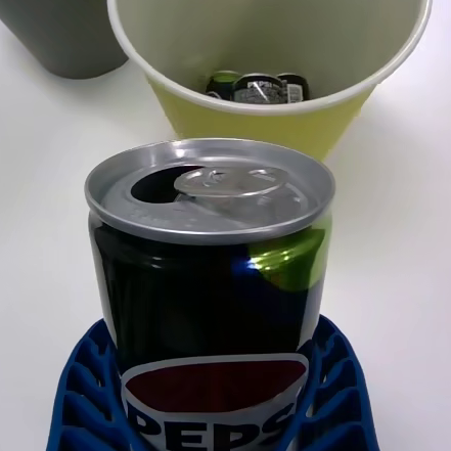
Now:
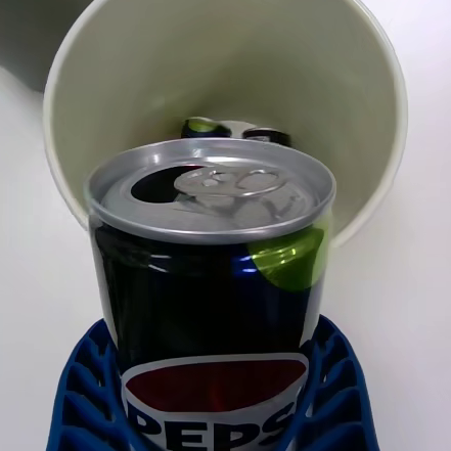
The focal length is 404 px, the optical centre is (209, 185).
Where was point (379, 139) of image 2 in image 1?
[407, 4]
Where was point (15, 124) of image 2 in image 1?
[44, 107]
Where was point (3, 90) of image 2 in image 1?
[30, 80]
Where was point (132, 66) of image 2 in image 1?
[168, 0]
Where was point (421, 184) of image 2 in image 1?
[437, 116]
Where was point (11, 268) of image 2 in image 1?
[48, 236]
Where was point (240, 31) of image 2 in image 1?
out of view
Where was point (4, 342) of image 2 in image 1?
[45, 308]
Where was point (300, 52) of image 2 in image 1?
out of view
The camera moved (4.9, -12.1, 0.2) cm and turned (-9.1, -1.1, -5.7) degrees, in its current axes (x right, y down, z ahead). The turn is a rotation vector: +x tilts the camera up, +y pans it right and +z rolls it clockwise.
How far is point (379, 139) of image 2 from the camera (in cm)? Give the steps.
Same point in image 1: (407, 4)
Lens distortion: small
Corrected for the turn = (407, 4) rotated by (9.1, 1.1, 5.7) degrees = (457, -58)
Disparity in y = -58 - 139 = -197 px
Pixels from centre = -58 - 185 = -243 px
Depth = (focal length * move down - pixels from centre * move ahead) / disparity = (404 * (-12.1) - (-243) * 0.2) / (-197) = (-4888.4 - (-48.6)) / (-197) = -4839.8 / (-197) = 24.6 cm
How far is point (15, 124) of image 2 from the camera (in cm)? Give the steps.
Same point in image 1: (44, 107)
Lens distortion: small
Corrected for the turn = (44, 107) rotated by (9.1, 1.1, 5.7) degrees = (57, 22)
Disparity in y = 22 - 124 = -102 px
Pixels from centre = 22 - 185 = -163 px
Depth = (focal length * move down - pixels from centre * move ahead) / disparity = (404 * (-12.1) - (-163) * 0.2) / (-102) = (-4888.4 - (-32.6)) / (-102) = -4855.8 / (-102) = 47.6 cm
